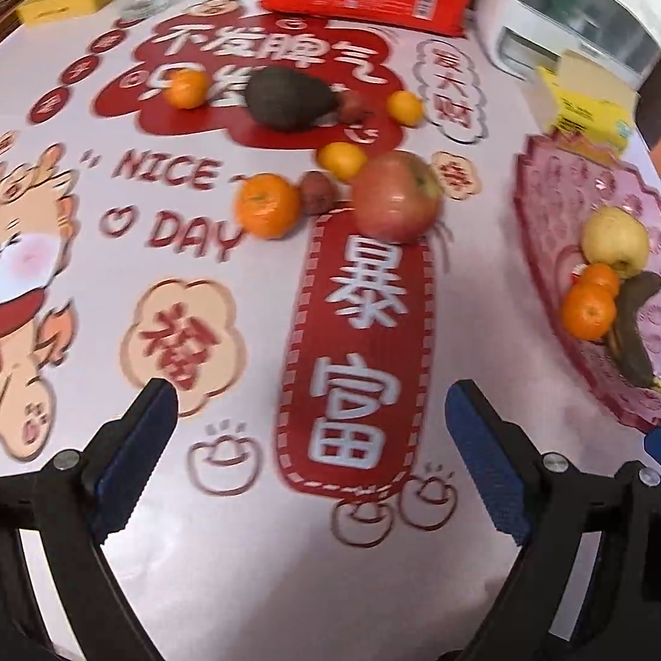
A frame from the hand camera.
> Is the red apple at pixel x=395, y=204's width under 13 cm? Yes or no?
yes
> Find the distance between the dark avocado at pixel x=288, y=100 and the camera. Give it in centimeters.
27.4
